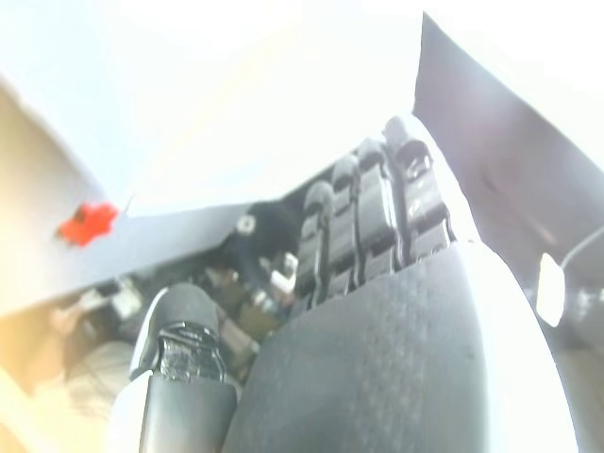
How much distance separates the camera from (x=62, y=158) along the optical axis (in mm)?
283

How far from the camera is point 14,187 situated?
0.870 ft

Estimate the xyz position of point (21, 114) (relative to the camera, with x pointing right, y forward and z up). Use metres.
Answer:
(-0.227, 0.226, 0.095)

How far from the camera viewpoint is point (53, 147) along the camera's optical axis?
0.877ft

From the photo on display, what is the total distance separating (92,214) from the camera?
35.6cm

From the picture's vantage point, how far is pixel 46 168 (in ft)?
0.908

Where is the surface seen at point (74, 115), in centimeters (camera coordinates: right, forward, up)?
(-9.7, 11.9, 4.9)

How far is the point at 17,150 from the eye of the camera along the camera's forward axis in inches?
9.61

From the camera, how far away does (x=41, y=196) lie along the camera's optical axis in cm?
29.5

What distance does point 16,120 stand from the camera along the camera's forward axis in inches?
8.91

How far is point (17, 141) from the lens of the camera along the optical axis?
0.782 ft
